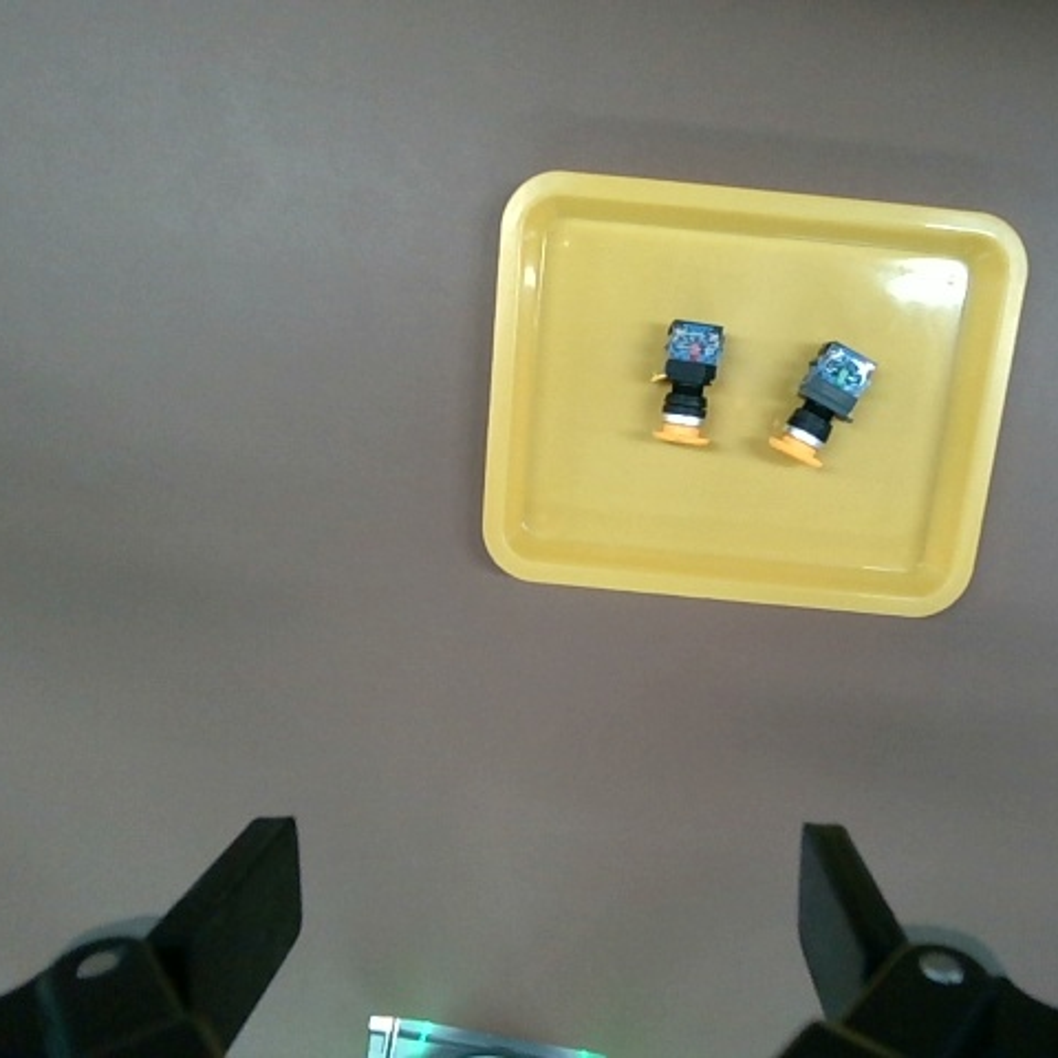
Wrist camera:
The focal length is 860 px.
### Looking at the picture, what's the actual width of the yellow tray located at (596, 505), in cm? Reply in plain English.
Edge to edge, the yellow tray located at (596, 505) spans 33.6 centimeters.

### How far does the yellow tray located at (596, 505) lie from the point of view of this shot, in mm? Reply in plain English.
From the lens, the yellow tray located at (596, 505) is about 603 millimeters away.

